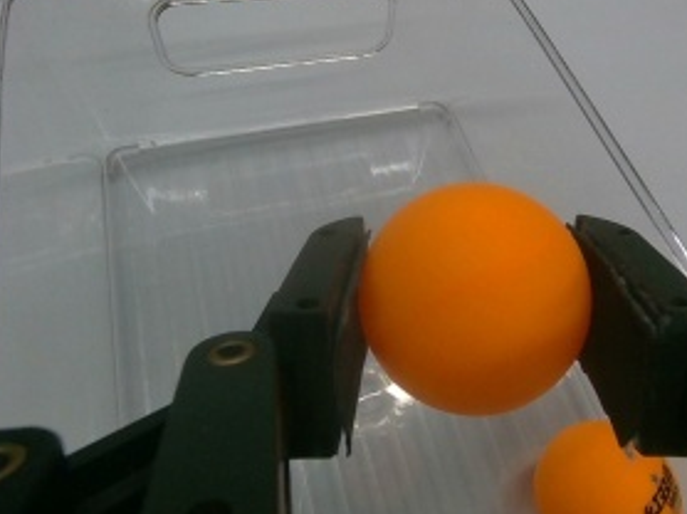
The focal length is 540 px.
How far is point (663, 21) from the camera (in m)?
0.328
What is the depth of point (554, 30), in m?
0.306
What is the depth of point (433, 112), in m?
0.258
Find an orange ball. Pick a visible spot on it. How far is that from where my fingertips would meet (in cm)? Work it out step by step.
Where the fingertips would meet: pixel (463, 263), depth ≈ 11.4 cm
Orange ball: pixel (596, 485), depth ≈ 13.9 cm
Ahead = object depth - fingertip depth = 13.9 - 11.4 = 2.5 cm
Right of the fingertips ≈ 3.7 cm
Down from the fingertips ≈ 6.0 cm
Straight-line distance = √(ahead² + right² + down²) = √(2.5² + 3.7² + 6.0²) = 7.5 cm
